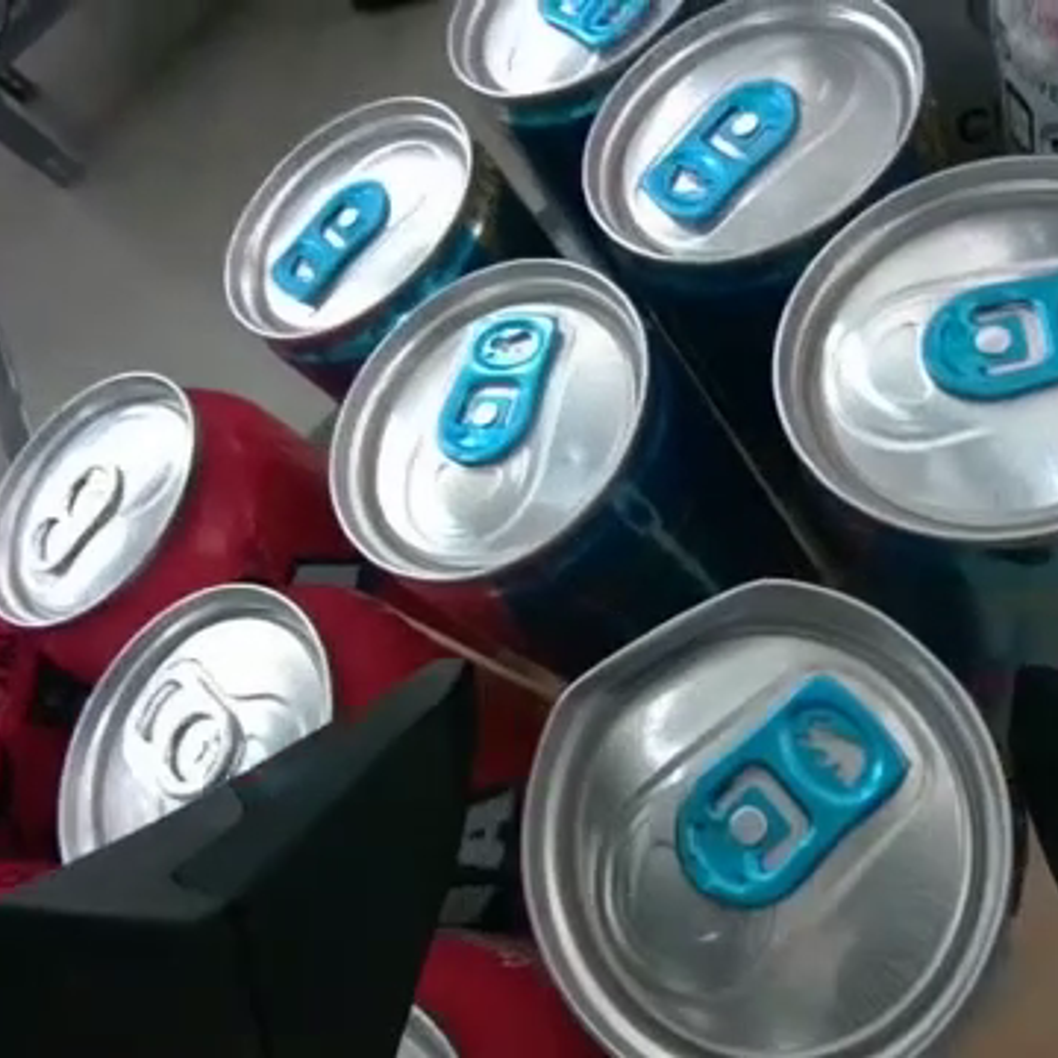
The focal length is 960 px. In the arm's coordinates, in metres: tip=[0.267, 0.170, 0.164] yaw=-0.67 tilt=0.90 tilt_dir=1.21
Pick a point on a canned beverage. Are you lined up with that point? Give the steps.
Canned beverage: pixel (386, 210)
Going straight down, the gripper lands at: (745, 704)
Error right in the image ≈ -0.055 m
Error up in the image ≈ 0.089 m
Image right, in the arm's axes = (cos(yaw), sin(yaw)) = (cos(-0.67), sin(-0.67)) = (0.784, -0.621)
Image up, in the arm's axes = (-sin(yaw), cos(yaw)) = (0.621, 0.784)
Move = error right × image right + error up × image up = -0.055 × (0.784, -0.621) + 0.089 × (0.621, 0.784) = (0.012, 0.104) m
New position = tip + move = (0.267, 0.170) + (0.012, 0.104) = (0.279, 0.274) m
Distance to move = √(0.012² + 0.104²) = 0.105 m
Lined up (within 0.02 m)? 0.105 ≥ 0.02, so no
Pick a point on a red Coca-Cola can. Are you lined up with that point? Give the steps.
Red Coca-Cola can: pixel (163, 495)
Going straight down, the gripper lands at: (745, 704)
Error right in the image ≈ -0.110 m
Error up in the image ≈ 0.054 m
Image right, in the arm's axes = (cos(yaw), sin(yaw)) = (cos(-0.67), sin(-0.67)) = (0.784, -0.621)
Image up, in the arm's axes = (-sin(yaw), cos(yaw)) = (0.621, 0.784)
Move = error right × image right + error up × image up = -0.110 × (0.784, -0.621) + 0.054 × (0.621, 0.784) = (-0.053, 0.111) m
New position = tip + move = (0.267, 0.170) + (-0.053, 0.111) = (0.214, 0.281) m
Distance to move = √((-0.053)² + 0.111²) = 0.123 m
Lined up (within 0.02 m)? 0.123 ≥ 0.02, so no
